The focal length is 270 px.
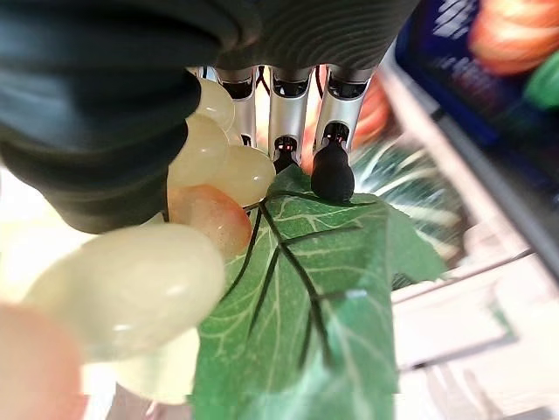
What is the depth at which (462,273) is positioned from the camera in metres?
0.331

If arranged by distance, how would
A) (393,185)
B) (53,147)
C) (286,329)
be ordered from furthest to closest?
(393,185), (286,329), (53,147)

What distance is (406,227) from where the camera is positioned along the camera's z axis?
0.142 meters

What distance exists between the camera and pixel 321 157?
12.8cm

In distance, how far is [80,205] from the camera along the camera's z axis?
0.065 meters

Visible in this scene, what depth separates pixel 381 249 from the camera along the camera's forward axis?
93 millimetres

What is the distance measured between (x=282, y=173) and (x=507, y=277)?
0.324m

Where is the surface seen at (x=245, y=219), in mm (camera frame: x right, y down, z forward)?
(-7, -1, 101)

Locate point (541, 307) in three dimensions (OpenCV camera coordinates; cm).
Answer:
(28.7, 8.8, 28.6)

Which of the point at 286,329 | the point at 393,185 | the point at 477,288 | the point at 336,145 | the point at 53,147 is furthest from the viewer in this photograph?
the point at 393,185

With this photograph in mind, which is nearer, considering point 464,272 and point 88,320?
point 88,320

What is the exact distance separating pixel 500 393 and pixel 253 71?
428 mm

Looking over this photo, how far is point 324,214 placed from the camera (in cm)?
10.8

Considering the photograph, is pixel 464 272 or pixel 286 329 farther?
pixel 464 272

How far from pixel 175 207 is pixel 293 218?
0.044 m

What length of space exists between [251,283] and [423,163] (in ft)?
1.353

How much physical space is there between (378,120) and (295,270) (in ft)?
1.489

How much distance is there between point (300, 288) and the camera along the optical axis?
3.30 inches

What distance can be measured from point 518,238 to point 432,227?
88 mm

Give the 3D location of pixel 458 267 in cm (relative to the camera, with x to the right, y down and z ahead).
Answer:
(23.4, 5.4, 33.6)

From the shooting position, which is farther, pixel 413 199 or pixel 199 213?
pixel 413 199

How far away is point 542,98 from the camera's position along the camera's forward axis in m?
0.419

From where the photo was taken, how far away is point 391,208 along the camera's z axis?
0.120 meters
